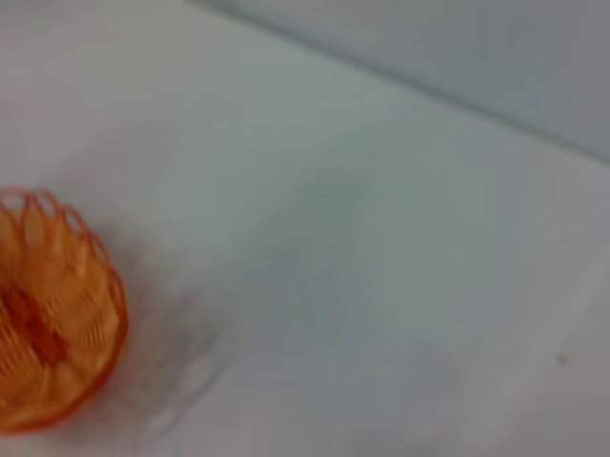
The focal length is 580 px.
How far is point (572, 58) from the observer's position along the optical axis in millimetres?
369

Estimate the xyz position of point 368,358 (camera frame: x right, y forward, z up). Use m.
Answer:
(0.031, 0.317, -0.071)

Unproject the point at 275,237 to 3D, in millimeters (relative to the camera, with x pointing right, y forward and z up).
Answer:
(-23, 378, -5)

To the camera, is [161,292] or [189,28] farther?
[189,28]

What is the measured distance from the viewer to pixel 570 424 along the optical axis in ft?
0.931

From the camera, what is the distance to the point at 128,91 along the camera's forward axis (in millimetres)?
497

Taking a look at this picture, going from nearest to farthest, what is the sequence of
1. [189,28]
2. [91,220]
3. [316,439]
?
[316,439] → [91,220] → [189,28]

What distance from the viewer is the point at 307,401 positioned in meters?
0.307

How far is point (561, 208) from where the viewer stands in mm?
361

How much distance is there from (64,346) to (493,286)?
0.827 feet

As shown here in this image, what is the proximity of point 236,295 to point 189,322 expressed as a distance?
32 millimetres

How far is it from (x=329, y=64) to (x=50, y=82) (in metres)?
0.251

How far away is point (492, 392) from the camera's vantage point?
0.297 m

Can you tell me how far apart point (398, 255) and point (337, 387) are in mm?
92

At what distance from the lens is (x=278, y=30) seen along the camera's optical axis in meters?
0.517

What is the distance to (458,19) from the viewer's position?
39.0 centimetres

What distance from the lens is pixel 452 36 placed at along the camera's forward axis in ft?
1.327

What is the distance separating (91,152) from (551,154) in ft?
1.114

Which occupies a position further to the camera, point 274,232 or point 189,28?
point 189,28

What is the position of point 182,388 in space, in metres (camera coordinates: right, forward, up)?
(-0.072, 0.322, -0.089)

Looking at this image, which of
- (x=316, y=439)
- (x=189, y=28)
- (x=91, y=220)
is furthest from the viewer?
(x=189, y=28)

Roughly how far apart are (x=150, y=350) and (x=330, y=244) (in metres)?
0.126

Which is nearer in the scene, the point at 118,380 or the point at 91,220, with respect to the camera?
the point at 118,380
